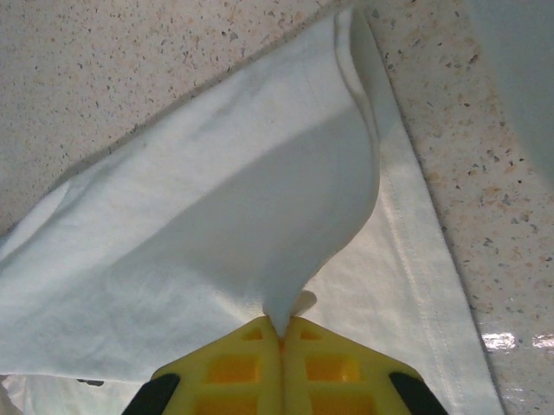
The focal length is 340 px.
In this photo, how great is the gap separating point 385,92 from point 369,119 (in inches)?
0.48

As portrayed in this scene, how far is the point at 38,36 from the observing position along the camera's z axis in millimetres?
275

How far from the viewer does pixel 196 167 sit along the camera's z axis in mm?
193

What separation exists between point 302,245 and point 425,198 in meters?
0.060

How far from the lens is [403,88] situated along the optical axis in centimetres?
13.6

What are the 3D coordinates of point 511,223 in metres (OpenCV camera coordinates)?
(0.087, 0.005, 0.126)

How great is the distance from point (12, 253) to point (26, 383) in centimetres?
29.4

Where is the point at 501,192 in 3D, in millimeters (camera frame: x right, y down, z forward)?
(83, -7, 125)

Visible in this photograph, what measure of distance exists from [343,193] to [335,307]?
0.200ft

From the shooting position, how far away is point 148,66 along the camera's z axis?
0.698 ft

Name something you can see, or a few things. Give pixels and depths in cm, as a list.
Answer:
- fabric (286, 216): 17.2 cm

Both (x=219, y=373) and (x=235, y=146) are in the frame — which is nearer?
(x=219, y=373)

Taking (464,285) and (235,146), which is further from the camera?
(235,146)

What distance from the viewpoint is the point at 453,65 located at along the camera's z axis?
0.125 meters

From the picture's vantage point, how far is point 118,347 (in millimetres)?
271

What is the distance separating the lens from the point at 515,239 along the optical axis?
12.6cm

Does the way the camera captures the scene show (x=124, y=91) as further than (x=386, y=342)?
Yes

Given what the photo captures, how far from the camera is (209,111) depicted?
7.05 inches
